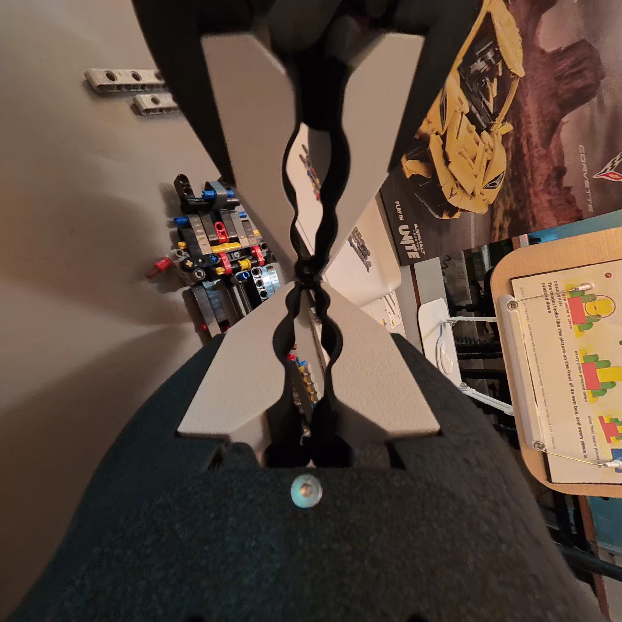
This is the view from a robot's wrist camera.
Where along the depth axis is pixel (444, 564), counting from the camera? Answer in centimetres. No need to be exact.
4 centimetres
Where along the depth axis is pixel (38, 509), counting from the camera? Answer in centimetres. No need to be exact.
12 centimetres
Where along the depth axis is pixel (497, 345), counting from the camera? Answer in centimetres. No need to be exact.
167 centimetres
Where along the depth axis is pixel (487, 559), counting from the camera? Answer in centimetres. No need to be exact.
4 centimetres
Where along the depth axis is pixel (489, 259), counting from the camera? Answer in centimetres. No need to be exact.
246 centimetres
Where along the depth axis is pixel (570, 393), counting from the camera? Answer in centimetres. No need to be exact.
35 centimetres
